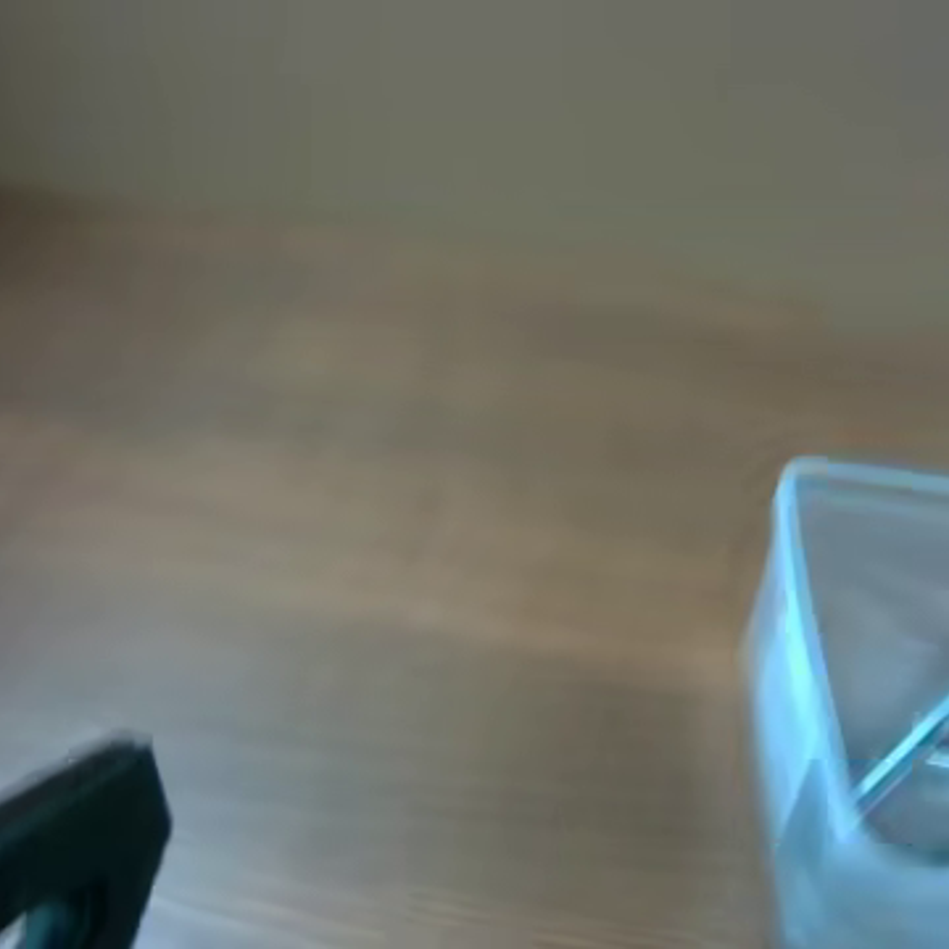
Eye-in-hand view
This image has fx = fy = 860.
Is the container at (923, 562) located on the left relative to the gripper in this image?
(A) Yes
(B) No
B
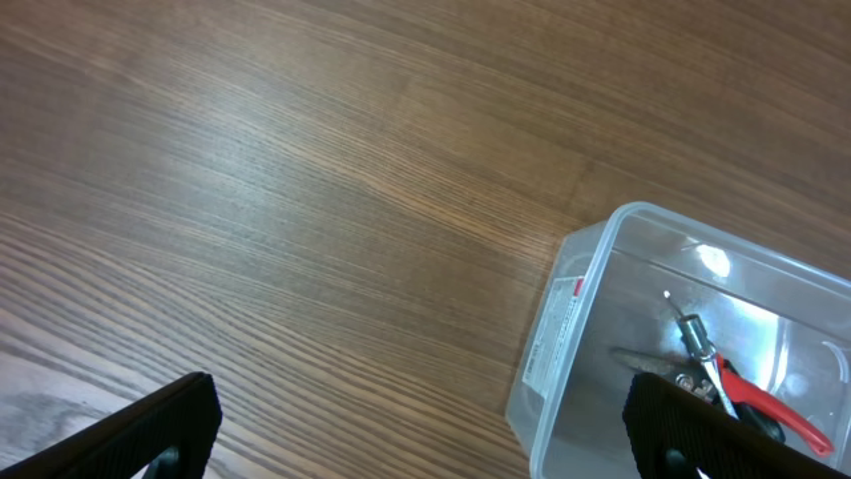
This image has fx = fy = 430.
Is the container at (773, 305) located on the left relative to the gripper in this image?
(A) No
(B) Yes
A
